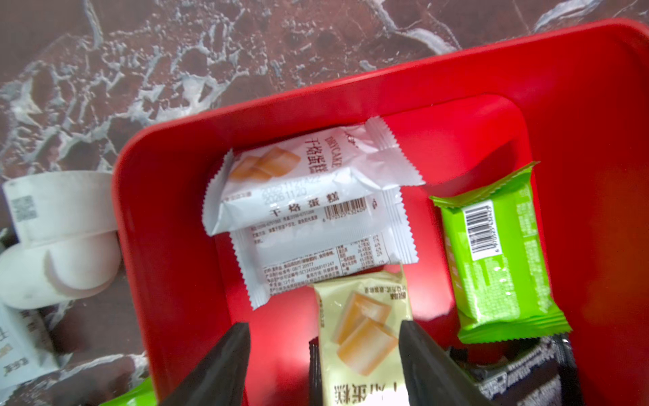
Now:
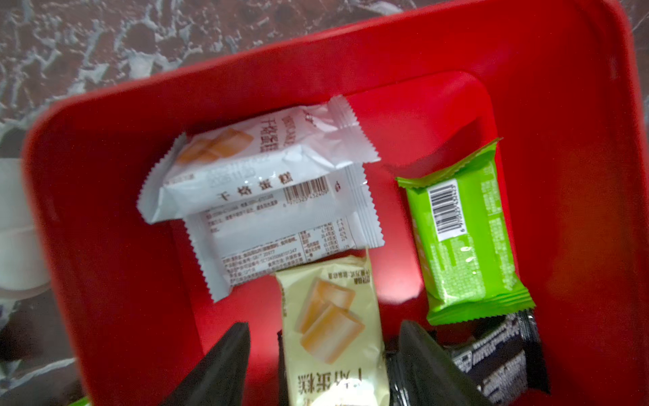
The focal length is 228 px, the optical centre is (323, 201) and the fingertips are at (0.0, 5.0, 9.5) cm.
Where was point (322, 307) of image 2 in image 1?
[358, 320]
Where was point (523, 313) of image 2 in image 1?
[558, 336]
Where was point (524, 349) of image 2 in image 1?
[559, 374]
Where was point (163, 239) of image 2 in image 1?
[209, 247]
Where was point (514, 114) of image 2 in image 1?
[551, 139]
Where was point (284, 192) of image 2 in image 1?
[324, 208]
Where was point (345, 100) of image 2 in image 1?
[383, 122]
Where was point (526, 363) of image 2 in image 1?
[561, 388]
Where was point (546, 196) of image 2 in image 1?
[583, 219]
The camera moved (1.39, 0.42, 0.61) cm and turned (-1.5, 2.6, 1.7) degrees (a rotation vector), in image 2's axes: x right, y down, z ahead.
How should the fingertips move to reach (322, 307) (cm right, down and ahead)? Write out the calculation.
Match in image 1: (358, 320)
Lens distortion: small
Without the rotation = (358, 320) rotated by (1.5, -2.6, -1.7) degrees = (350, 311)
Disparity in x = 350 - 322 = 28 px
Pixels from centre = 350 - 323 = 27 px
Depth = (focal length * move right - pixels from centre * move ahead) / disparity = (228 * 1.39 - 27 * 0.61) / 28 = (316.92 - 16.47) / 28 = 300.45 / 28 = 10.7 cm
Right of the camera: about -0.1 cm
Down from the camera: about 4.7 cm
From the fingertips = (right, down, depth) - fingertips = (-0.1, 4.7, 10.7) - (0.0, 5.0, 9.5) = (-0.1, -0.3, 1.2) cm
Is that point where the fingertips would close? maybe
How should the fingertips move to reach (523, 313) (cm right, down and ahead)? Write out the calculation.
Match in image 1: (558, 336)
Lens distortion: small
Without the rotation = (558, 336) rotated by (1.5, -2.6, -1.7) degrees = (538, 316)
Disparity in x = 538 - 523 = 15 px
Pixels from centre = 538 - 323 = 215 px
Depth = (focal length * move right - pixels from centre * move ahead) / disparity = (228 * 1.39 - 215 * 0.61) / 15 = (316.92 - 131.15) / 15 = 185.77 / 15 = 12.4 cm
Right of the camera: about 10.9 cm
Down from the camera: about 5.7 cm
From the fingertips = (right, down, depth) - fingertips = (10.9, 5.7, 12.4) - (0.0, 5.0, 9.5) = (10.9, 0.7, 2.9) cm
Is that point where the fingertips would close? no
